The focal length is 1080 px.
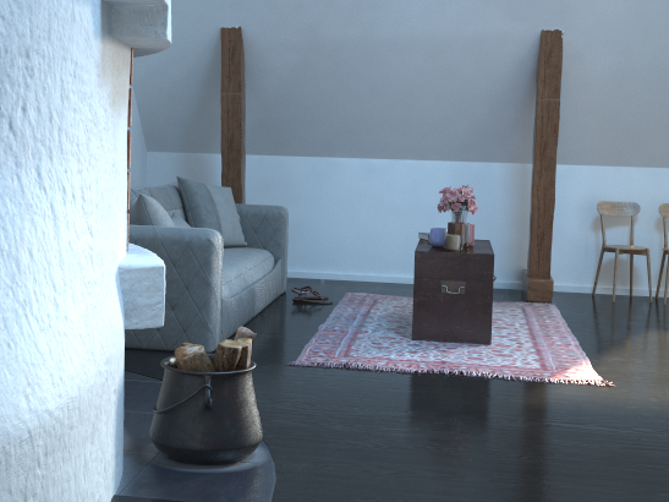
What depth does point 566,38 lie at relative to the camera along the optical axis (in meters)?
7.42

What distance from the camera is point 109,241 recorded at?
129 inches

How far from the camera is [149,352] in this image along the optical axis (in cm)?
538

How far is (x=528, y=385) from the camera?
502 cm

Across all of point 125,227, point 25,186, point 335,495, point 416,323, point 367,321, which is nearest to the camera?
point 25,186

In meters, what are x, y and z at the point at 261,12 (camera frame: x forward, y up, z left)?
(7.51, 1.67, 0.51)

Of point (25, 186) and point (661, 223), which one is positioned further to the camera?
point (661, 223)

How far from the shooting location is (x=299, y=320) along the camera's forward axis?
21.4ft

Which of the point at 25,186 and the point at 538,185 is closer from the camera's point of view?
the point at 25,186

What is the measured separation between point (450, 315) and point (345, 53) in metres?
2.51

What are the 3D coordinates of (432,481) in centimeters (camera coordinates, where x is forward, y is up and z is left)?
(353, -73, -31)

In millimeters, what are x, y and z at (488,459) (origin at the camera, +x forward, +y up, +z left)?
(3806, -707, -521)

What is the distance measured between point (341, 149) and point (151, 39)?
503cm

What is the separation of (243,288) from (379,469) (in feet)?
9.15

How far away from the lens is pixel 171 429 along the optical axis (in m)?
3.57

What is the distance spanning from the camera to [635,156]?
8.10 meters

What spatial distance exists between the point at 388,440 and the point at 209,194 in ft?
11.5

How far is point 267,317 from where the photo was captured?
657cm

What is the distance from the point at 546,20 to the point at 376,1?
3.75ft

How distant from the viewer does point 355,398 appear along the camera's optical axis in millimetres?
4604

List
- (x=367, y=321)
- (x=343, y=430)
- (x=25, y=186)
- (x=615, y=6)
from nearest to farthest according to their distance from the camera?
(x=25, y=186), (x=343, y=430), (x=367, y=321), (x=615, y=6)

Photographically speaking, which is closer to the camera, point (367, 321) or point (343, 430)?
point (343, 430)

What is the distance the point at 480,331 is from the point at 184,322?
165 centimetres
